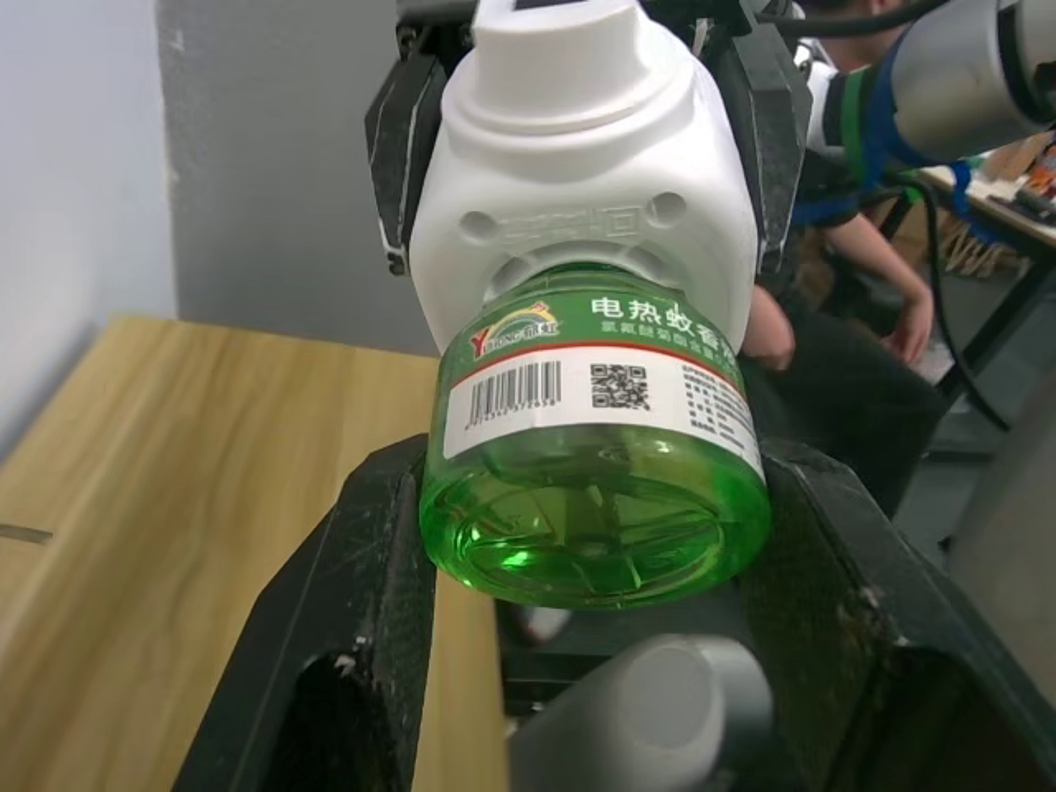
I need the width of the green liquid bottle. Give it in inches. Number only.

1.5

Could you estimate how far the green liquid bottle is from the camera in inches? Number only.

2.6

